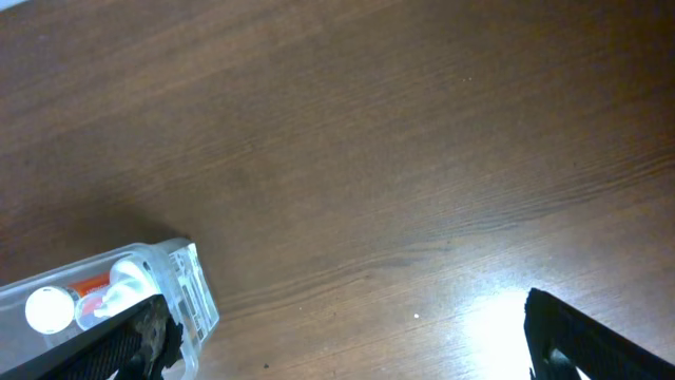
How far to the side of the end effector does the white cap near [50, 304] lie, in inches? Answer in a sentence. The lateral offset of the white cap near [50, 304] from the gripper fingertips is 8 inches to the left.
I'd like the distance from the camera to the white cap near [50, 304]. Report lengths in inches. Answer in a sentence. The photo places the white cap near [50, 304] at a depth of 10 inches.
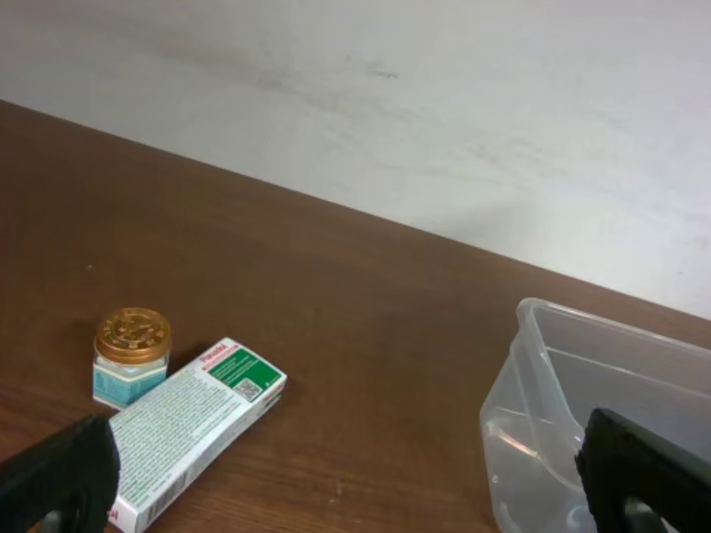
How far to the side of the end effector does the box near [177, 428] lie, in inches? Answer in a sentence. The lateral offset of the box near [177, 428] from the gripper fingertips is 4 inches to the left.
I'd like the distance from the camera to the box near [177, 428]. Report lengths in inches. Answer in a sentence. The photo places the box near [177, 428] at a depth of 10 inches.
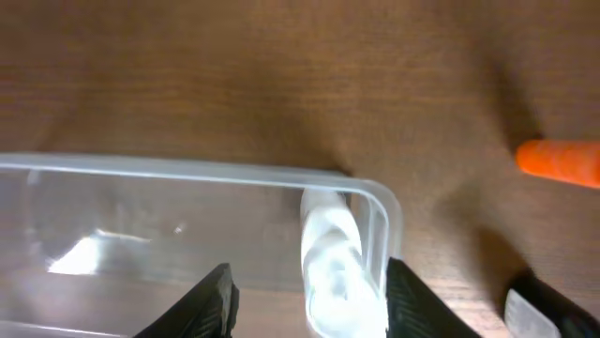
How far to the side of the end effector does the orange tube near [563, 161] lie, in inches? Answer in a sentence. The lateral offset of the orange tube near [563, 161] from the gripper fingertips is 7 inches to the right.
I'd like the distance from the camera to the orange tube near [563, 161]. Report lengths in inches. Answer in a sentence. The photo places the orange tube near [563, 161] at a depth of 8 inches.
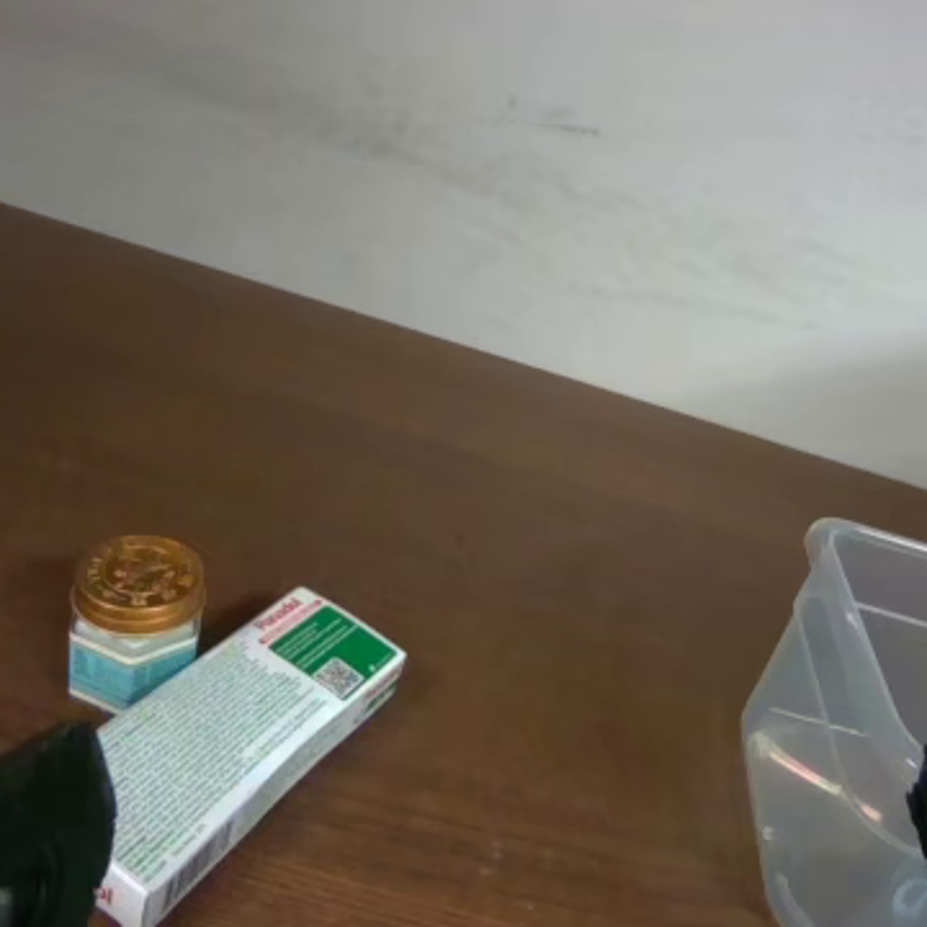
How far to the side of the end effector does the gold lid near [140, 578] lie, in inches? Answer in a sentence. The lateral offset of the gold lid near [140, 578] from the gripper fingertips is 5 inches to the left.
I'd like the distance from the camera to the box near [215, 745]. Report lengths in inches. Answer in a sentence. The photo places the box near [215, 745] at a depth of 10 inches.
